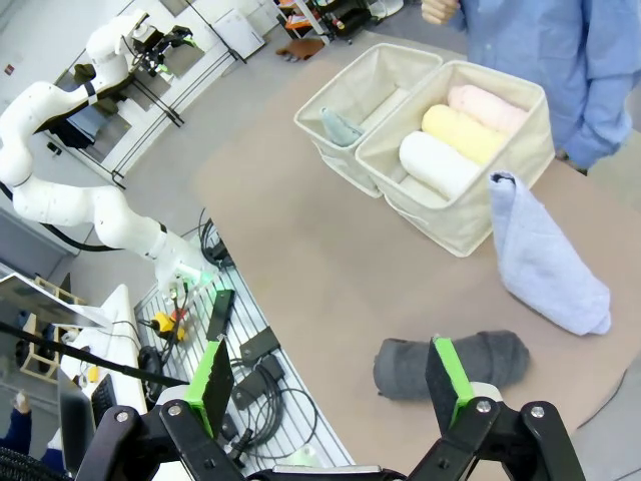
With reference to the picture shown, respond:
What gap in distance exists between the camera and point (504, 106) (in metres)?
0.548

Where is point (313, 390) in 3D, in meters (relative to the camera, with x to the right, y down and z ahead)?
(-0.012, 0.240, 0.584)

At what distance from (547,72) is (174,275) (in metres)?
1.093

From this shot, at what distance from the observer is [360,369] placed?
1.844ft

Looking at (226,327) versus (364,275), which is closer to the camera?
(364,275)

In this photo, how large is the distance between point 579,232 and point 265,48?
4.047m

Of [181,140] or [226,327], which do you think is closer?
[226,327]

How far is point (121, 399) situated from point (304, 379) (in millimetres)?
757

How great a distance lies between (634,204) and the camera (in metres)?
1.131

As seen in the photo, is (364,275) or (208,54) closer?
(364,275)

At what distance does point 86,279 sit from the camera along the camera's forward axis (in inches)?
133.19

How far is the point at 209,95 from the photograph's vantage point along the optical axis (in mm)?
3778

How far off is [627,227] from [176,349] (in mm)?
1143

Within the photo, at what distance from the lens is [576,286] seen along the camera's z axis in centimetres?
38.2

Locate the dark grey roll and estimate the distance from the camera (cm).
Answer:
[494, 359], 39.8 cm

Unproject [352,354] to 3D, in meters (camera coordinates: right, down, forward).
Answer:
(0.051, 0.174, 0.583)

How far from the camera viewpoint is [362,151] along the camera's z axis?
0.603 m

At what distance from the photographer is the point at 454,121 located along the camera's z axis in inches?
23.15
